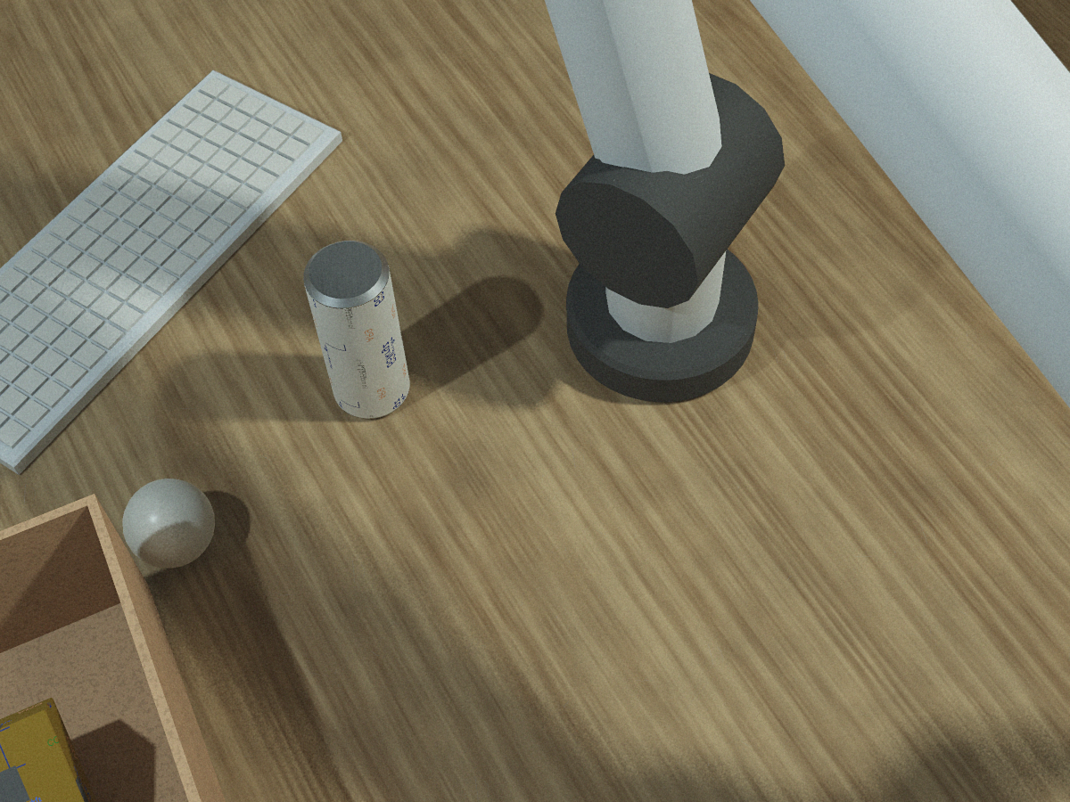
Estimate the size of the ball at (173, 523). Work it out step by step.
Real size ≈ 5.5 cm
Edge pixels: (123, 523), (214, 523)
Size in pixels = 214 − 123 = 91 px
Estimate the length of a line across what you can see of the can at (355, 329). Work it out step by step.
Real size ≈ 5.1 cm
Edge pixels: (320, 339), (397, 319)
Size in pixels = √((397 − 320)² + (339 − 319)²) = 80 px
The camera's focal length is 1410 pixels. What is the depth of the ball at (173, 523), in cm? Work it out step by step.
Distance from the camera = focal length × real size / size in pixels = 1410 × 5.5 / 91 = 85.2 cm
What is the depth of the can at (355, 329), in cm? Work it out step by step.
Distance from the camera = focal length × real size / size in pixels = 1410 × 5.1 / 80 = 89.9 cm
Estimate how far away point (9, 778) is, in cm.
75.8
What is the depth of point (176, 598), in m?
0.896
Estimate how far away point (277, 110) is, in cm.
110.5
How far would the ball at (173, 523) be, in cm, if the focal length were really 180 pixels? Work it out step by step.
Distance from the camera = focal length × real size / size in pixels = 180 × 5.5 / 91 = 10.9 cm
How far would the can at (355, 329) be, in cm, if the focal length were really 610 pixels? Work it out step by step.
Distance from the camera = focal length × real size / size in pixels = 610 × 5.1 / 80 = 38.9 cm
